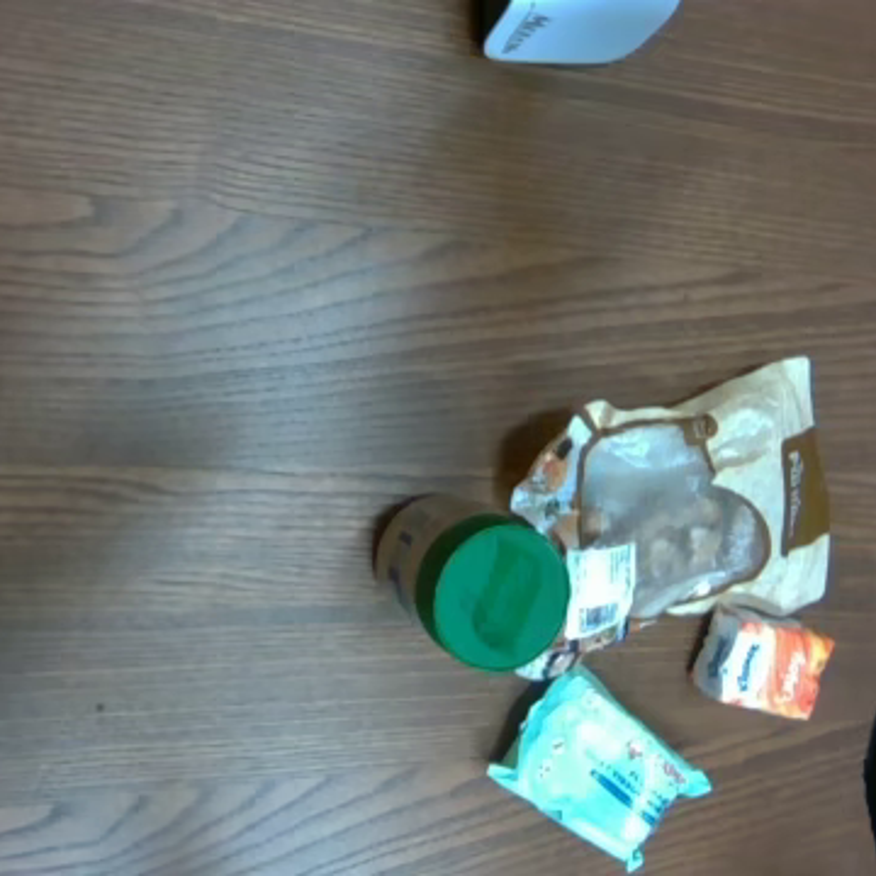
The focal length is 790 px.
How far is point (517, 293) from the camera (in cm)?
42.2
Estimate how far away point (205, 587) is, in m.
0.39
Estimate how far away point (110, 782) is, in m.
0.38
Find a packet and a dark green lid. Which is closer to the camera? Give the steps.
Packet: pixel (592, 767), depth ≈ 43.5 cm
Dark green lid: pixel (495, 592), depth ≈ 33.8 cm
Compare the depths: 33.8 < 43.5
Closer to the camera: dark green lid
